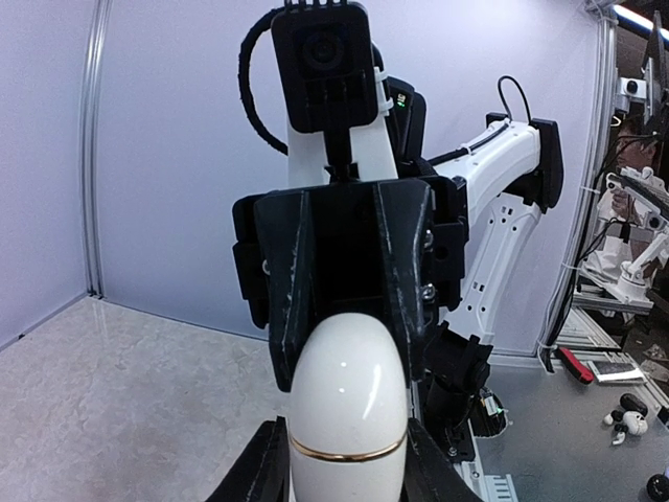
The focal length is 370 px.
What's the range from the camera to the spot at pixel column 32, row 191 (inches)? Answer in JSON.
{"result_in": 21.3}
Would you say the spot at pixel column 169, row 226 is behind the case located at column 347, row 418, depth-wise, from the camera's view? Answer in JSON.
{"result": true}
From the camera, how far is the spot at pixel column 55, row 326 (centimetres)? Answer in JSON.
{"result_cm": 56.6}
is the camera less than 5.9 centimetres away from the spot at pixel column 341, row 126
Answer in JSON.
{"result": false}
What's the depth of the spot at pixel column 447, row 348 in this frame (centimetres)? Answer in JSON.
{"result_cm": 44.3}
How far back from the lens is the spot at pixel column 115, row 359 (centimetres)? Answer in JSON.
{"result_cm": 52.5}
